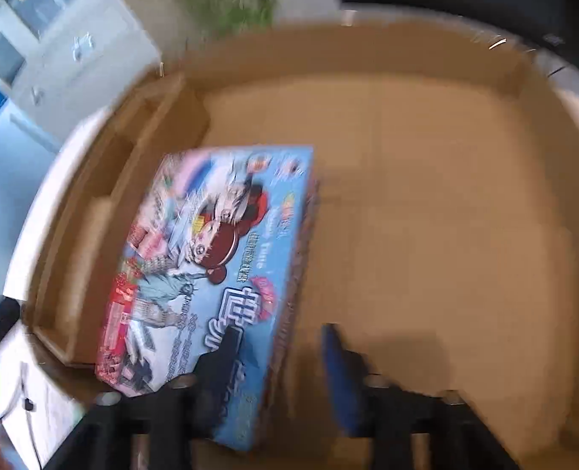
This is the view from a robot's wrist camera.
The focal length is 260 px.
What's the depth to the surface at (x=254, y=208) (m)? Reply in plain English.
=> Relative to the camera, the surface at (x=254, y=208) sits at a depth of 0.166m.
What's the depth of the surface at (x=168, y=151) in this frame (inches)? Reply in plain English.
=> The distance from the camera to the surface at (x=168, y=151) is 9.1in.
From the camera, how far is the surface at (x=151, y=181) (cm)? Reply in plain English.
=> The surface at (x=151, y=181) lies at roughly 21.4cm from the camera.
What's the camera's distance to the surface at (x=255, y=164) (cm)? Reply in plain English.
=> The camera sees the surface at (x=255, y=164) at a depth of 18.0cm.
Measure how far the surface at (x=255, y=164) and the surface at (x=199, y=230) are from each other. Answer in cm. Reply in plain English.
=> From the surface at (x=255, y=164) to the surface at (x=199, y=230) it is 6.0cm.
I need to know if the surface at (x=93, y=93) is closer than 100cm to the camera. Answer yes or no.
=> yes
